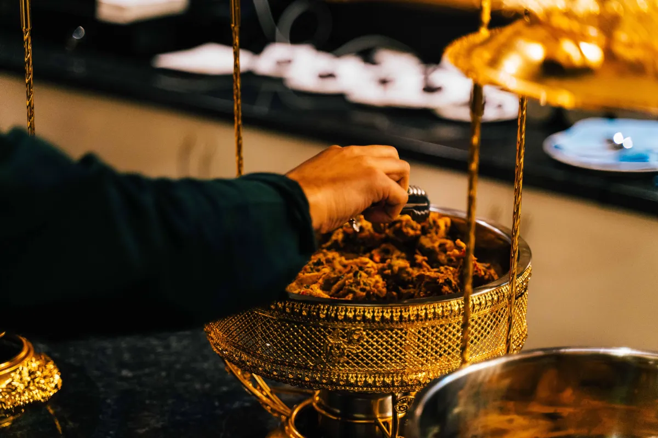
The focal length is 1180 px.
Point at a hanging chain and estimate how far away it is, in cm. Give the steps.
Location: (516, 219)
Opposite edges: (508, 353), (523, 97)
Apparent size = √((523 − 508)² + (353 − 97)²) = 256 px
Real size ≈ 25.2 cm
Distance = focal length × real size / apparent size = 1180 × 25.2 / 256 = 116.2 cm
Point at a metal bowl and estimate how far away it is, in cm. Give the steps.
Location: (379, 330)
Opposite edges: (226, 359), (526, 299)
Apparent size = √((526 − 226)² + (359 − 299)²) = 306 px
Real size ≈ 30.2 cm
Distance = focal length × real size / apparent size = 1180 × 30.2 / 306 = 116.5 cm
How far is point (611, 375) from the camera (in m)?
1.08
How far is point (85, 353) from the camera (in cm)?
154.6
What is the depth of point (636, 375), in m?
1.08
